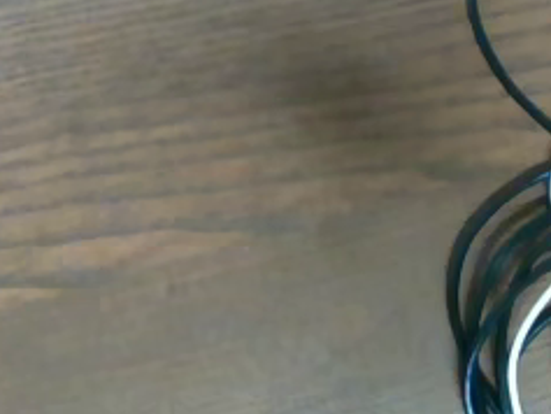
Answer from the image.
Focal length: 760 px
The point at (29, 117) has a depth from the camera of 36.7 cm.
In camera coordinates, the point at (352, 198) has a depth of 33.1 cm.
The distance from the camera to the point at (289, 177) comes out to 33.9 cm.
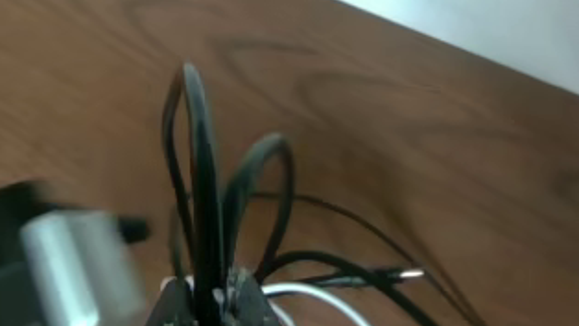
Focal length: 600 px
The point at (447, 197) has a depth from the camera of 56.4 cm.
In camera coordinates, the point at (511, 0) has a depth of 53.1 cm.
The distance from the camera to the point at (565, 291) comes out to 54.2 cm.
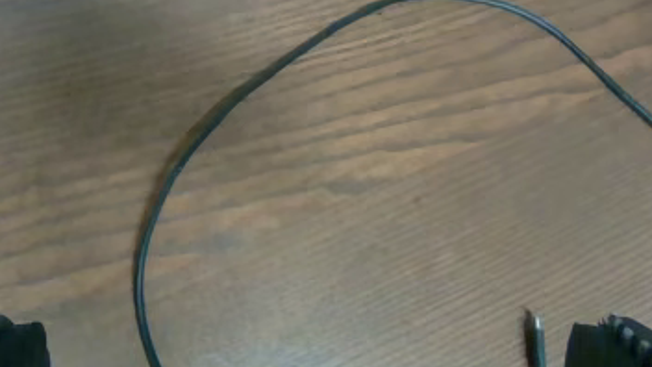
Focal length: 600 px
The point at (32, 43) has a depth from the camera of 34.0 cm.
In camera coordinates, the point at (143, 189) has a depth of 33.2 cm.
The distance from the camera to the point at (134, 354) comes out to 31.0 cm.
